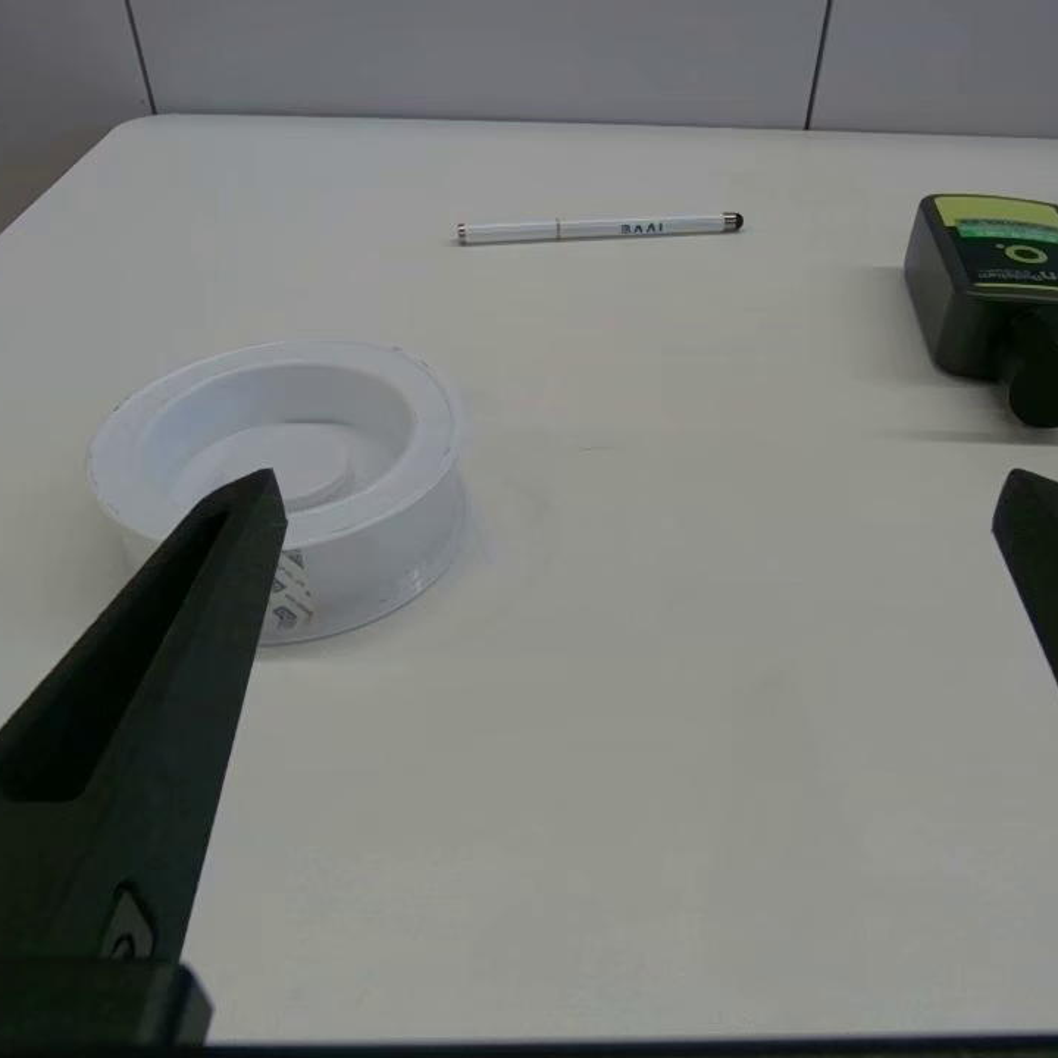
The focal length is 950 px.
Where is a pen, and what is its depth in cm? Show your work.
Location: (714, 222)
Edge pixels: (457, 234), (742, 221)
Size in the image = √((742 - 457)² + (234 - 221)²) = 285 px
Physical size ≈ 13.9 cm
Distance = focal length × physical size / size in the image = 950 × 13.9 / 285 = 46.3 cm
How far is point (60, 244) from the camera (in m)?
0.435
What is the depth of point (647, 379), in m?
0.361
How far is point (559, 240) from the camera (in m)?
0.450
